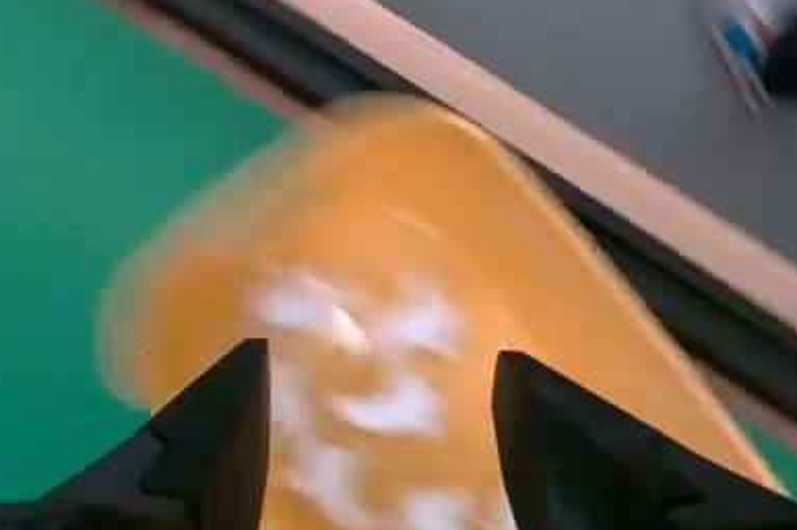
fingertips to the shallow orange-yellow plastic bin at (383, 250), forward component along the gripper's pointing direction only?
9.1 centimetres
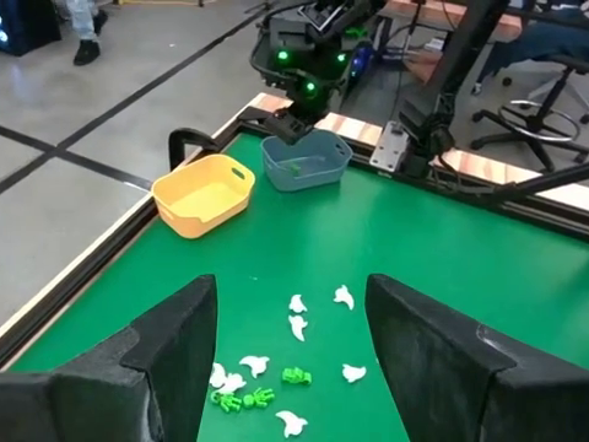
fingertips to the white ghost at (296, 422), forward component along the gripper's pointing direction only?
24.5 centimetres
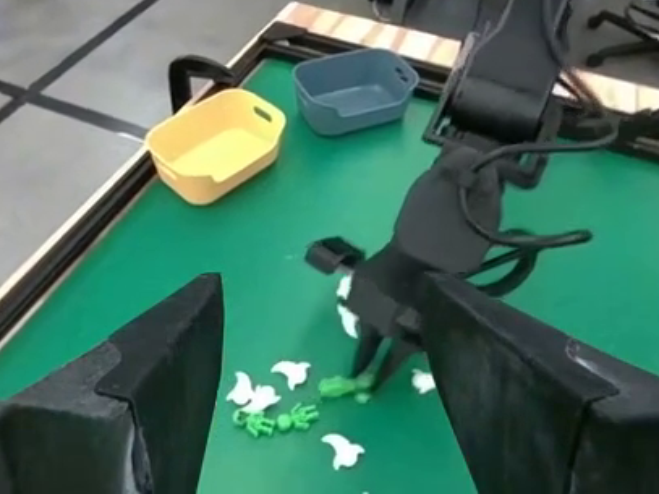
fingertips to the white ghost at (350, 451), forward component along the gripper's pointing direction only?
24.0 centimetres
